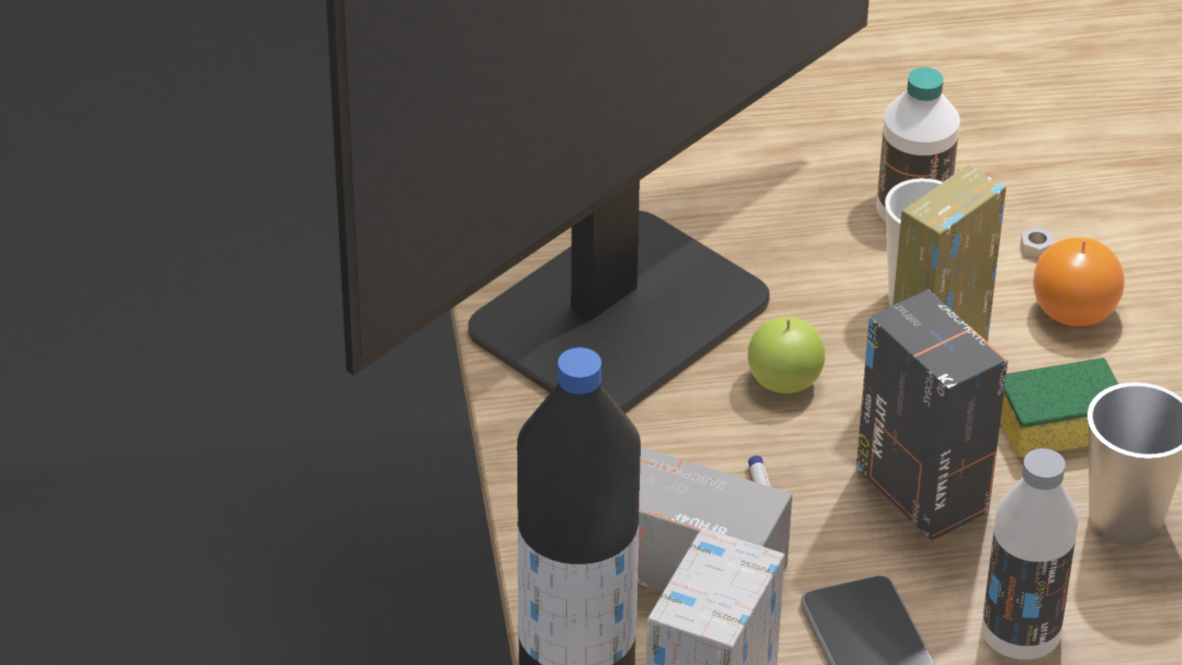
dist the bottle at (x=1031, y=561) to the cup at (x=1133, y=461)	0.14 metres.
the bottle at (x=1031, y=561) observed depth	2.49 metres.
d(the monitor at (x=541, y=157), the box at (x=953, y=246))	0.34 metres.
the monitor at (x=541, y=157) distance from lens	2.63 metres.
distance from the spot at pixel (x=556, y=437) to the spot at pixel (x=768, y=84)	0.58 metres.
